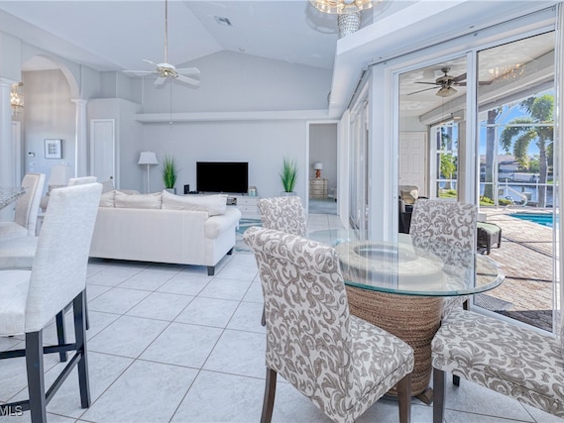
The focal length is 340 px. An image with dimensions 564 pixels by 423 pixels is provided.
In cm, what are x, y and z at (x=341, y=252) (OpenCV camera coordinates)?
(36, 25, 210)

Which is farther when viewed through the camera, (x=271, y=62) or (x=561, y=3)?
(x=271, y=62)

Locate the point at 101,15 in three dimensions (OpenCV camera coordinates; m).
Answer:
(-2.77, -3.01, 5.13)

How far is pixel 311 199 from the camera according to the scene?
1175 cm

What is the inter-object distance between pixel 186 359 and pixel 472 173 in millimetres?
2688

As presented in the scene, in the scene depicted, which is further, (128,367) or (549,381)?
(128,367)

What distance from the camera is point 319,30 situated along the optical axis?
5.42 meters

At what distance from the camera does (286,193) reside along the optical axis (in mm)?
7777

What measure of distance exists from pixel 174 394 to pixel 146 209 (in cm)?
247

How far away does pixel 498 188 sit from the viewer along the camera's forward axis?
9.73 ft

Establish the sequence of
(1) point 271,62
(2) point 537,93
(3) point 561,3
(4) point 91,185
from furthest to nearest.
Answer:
(1) point 271,62
(2) point 537,93
(3) point 561,3
(4) point 91,185

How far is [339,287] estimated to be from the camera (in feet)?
3.29

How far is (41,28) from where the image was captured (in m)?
5.04

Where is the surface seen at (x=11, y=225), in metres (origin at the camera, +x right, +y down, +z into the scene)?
(-1.99, 0.10, 2.45)

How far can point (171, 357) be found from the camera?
203 cm

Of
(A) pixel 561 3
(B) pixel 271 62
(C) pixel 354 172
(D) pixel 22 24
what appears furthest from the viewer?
(B) pixel 271 62

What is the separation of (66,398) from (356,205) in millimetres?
5160

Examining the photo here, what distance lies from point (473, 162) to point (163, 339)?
283cm

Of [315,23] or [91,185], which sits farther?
[315,23]

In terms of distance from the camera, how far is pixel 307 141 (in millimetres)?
7956

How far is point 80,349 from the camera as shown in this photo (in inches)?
62.1

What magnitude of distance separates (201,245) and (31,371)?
2433 mm

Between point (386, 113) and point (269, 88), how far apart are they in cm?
474
